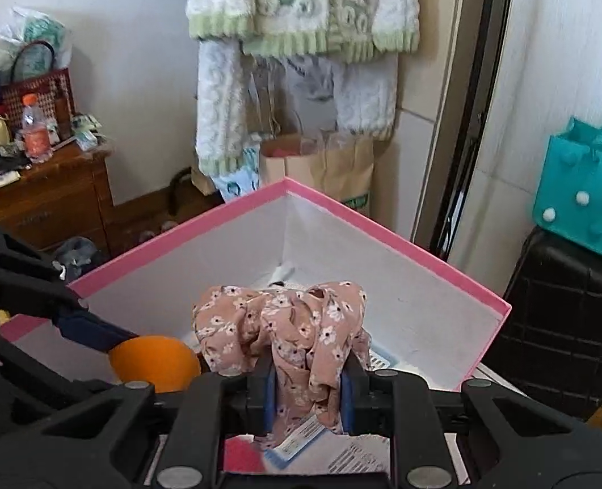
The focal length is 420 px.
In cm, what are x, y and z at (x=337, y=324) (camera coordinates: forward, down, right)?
(12.4, 2.4, 1.1)

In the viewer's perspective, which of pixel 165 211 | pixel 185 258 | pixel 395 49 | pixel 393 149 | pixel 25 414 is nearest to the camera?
pixel 25 414

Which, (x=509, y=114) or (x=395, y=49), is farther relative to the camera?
(x=395, y=49)

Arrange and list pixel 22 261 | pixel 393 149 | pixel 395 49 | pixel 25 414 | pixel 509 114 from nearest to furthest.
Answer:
pixel 25 414 → pixel 22 261 → pixel 509 114 → pixel 395 49 → pixel 393 149

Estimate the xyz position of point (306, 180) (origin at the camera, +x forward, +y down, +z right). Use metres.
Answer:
(1.089, -0.167, 0.013)

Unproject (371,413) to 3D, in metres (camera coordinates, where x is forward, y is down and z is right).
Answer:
(0.097, 0.041, 0.017)

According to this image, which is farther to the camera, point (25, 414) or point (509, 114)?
point (509, 114)

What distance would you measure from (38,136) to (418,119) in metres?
1.030

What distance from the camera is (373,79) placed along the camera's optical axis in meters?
1.098

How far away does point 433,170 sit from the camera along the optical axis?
1228 millimetres

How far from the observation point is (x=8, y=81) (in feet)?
2.954

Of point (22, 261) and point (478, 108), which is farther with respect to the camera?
point (478, 108)

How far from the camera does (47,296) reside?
0.185 m

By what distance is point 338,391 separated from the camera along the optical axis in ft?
0.381

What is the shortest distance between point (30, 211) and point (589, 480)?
1123 mm

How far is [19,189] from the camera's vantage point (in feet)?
2.793

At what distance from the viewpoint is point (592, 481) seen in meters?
0.044

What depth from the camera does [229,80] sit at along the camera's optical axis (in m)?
0.878

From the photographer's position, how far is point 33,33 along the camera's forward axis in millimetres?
880

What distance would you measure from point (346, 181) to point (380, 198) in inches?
10.45

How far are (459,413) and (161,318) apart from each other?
0.264 m

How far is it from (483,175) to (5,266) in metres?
1.022

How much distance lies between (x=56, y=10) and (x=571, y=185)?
4.597ft
